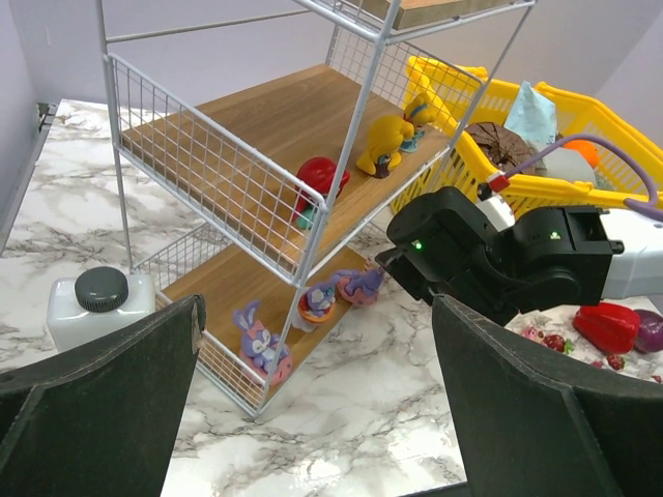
Is the fingertip distance to the yellow basket @ [466, 168] shorter than 700 millimetres?
[1] No
[2] Yes
-> [2]
